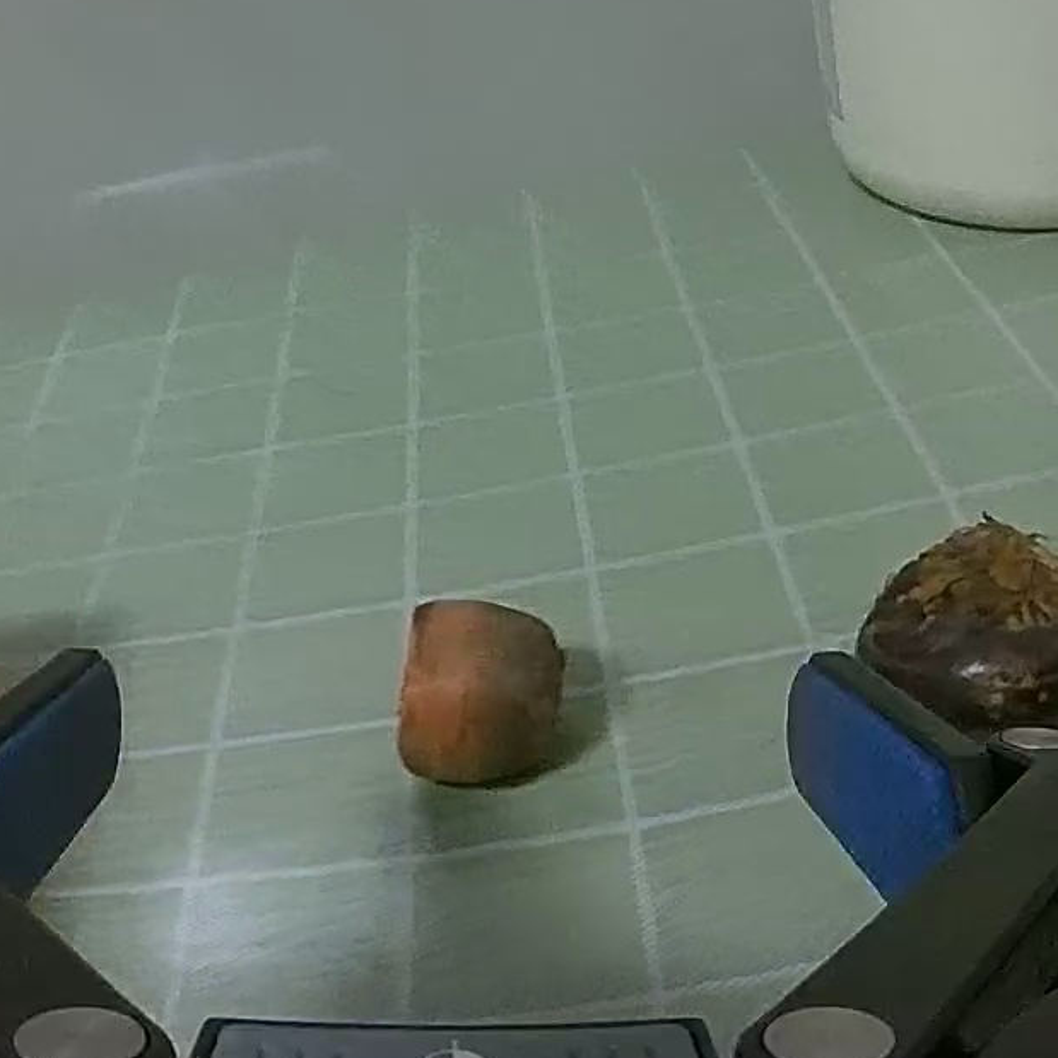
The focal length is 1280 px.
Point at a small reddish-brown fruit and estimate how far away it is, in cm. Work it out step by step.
Position in the image: (479, 693)
Opposite edges: (475, 789), (484, 600)
Apparent size = √((484 - 475)² + (789 - 600)²) = 189 px
True size ≈ 3.1 cm
Distance = focal length × true size / apparent size = 1280 × 3.1 / 189 = 21.0 cm
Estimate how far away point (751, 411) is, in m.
0.288
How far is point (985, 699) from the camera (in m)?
0.175
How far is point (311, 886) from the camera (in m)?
0.193
